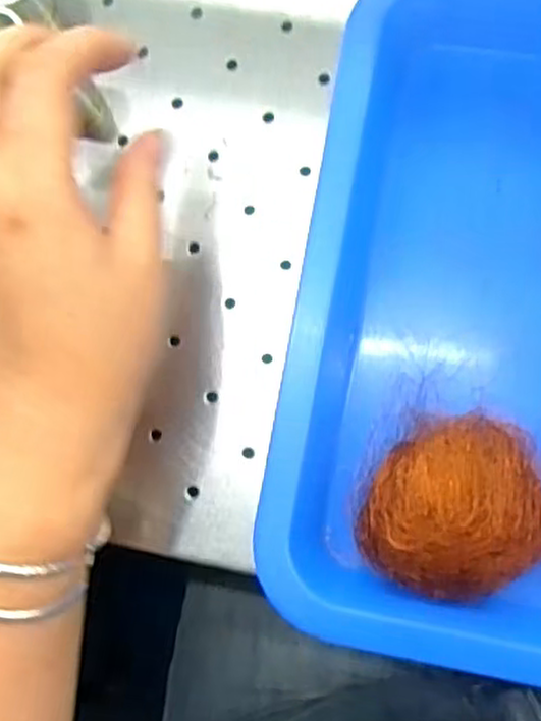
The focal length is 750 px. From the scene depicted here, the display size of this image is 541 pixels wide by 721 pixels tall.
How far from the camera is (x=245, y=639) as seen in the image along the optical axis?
0.451 m

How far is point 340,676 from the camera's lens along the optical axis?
17.18 inches

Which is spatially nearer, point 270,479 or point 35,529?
point 35,529

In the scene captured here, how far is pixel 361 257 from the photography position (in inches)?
11.69

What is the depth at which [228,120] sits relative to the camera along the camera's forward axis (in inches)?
12.76

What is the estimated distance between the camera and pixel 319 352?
0.278 metres

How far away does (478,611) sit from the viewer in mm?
294

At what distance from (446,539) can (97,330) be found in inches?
5.31

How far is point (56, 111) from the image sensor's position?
229 mm

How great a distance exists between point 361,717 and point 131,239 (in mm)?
283

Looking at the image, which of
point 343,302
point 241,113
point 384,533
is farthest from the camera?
point 241,113

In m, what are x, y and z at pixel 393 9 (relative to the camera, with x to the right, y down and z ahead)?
(0.046, -0.130, 0.288)

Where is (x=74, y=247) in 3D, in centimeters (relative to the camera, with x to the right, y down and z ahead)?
(-5.9, -3.3, 23.1)

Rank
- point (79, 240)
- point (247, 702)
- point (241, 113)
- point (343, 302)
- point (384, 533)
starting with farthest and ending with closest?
1. point (247, 702)
2. point (241, 113)
3. point (343, 302)
4. point (384, 533)
5. point (79, 240)

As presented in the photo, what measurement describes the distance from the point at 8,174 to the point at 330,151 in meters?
0.117

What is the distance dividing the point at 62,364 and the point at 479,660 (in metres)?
0.197

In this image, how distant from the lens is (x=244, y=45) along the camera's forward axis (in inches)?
12.88

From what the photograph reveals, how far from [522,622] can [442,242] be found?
6.29 inches

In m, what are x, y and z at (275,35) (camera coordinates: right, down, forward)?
(0.002, -0.136, 0.326)

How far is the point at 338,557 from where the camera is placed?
0.289 meters

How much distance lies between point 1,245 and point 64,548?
9.8 centimetres

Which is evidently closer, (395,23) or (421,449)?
(421,449)
